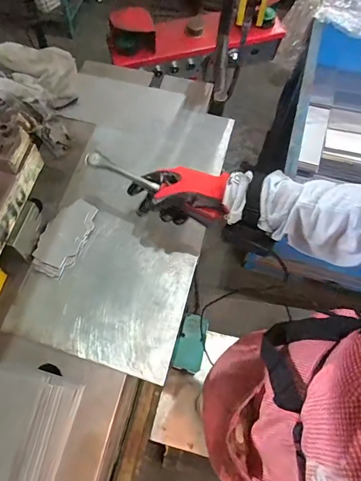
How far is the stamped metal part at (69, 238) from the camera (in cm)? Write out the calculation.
Opposite edges: (85, 201), (42, 273)
Actual size ≈ 13.8 cm
Size in pixels = √((85 − 42)² + (273 − 201)²) = 84 px
Focal length ≈ 370 px
Depth = focal length × actual size / size in pixels = 370 × 13.8 / 84 = 60.8 cm
